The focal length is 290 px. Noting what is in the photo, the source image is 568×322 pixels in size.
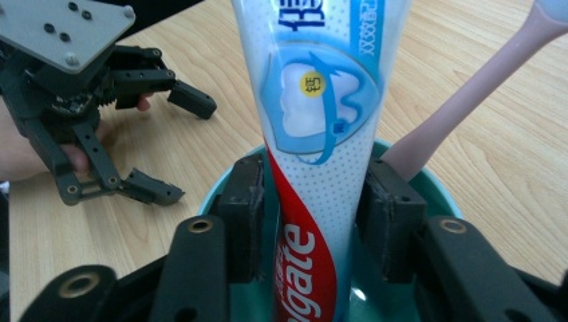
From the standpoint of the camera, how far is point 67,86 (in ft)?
0.57

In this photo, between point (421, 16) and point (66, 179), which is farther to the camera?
point (421, 16)

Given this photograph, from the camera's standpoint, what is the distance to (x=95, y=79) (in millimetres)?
198

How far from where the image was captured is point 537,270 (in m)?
0.16

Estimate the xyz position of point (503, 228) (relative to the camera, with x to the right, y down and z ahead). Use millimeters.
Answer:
(134, 41, 176)

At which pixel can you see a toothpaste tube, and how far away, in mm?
(322,134), 63 mm

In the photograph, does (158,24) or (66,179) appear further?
(158,24)

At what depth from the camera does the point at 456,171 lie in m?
0.20

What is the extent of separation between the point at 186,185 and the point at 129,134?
96mm

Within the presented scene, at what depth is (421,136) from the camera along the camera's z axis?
0.09 metres

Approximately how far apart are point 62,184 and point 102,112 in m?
0.16

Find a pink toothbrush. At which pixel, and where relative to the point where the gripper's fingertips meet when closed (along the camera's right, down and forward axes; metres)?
(462, 101), offset (0.037, -0.024, -0.038)

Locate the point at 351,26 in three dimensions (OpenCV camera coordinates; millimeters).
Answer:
(13, -26, 55)

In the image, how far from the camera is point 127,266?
8.11 inches

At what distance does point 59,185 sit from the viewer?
17.3 cm

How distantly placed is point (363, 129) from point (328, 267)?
0.127 ft

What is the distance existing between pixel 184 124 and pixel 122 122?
0.07 meters

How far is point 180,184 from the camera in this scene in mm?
240
